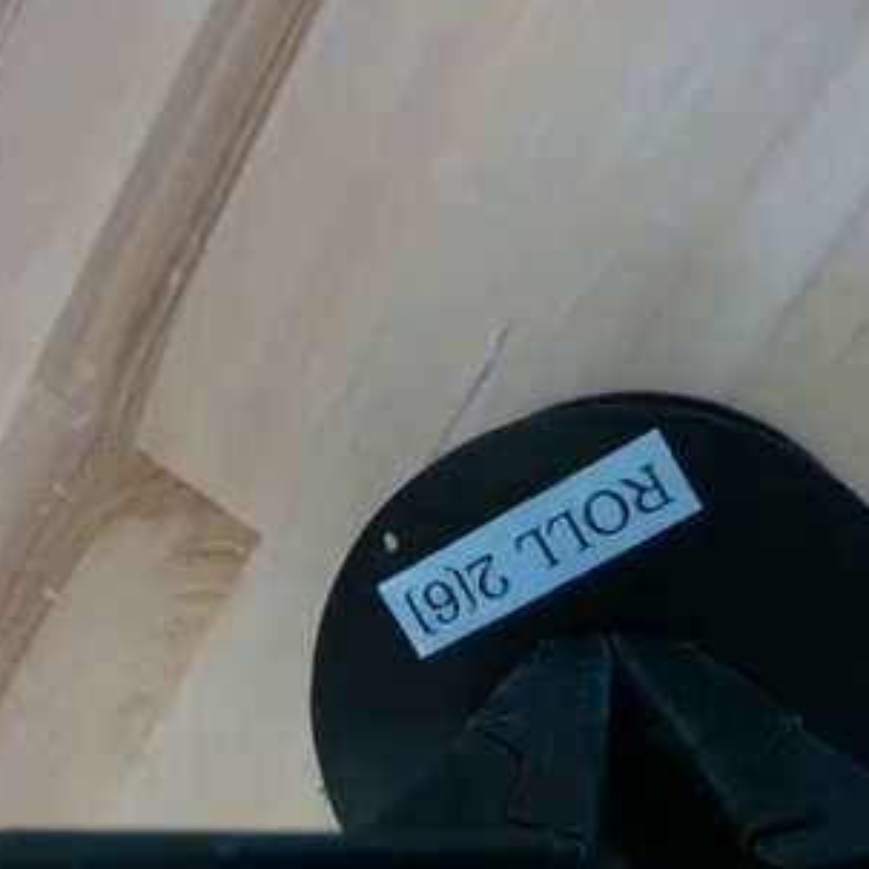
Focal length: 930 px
Q: Tell me the distance between the small black round disc at (781, 577) and the small white label at (620, 500). Measure in centimeters. Round it.
A: 2
Q: Distance of the small white label at (620, 500) from the lens (centimeters)? Round it.
A: 10
Q: Estimate the physical length of the small white label at (620, 500) from the picture. Measure in centimeters. Round it.
A: 3
Q: Quick one: depth of the small black round disc (centimeters)? Round it.
A: 10
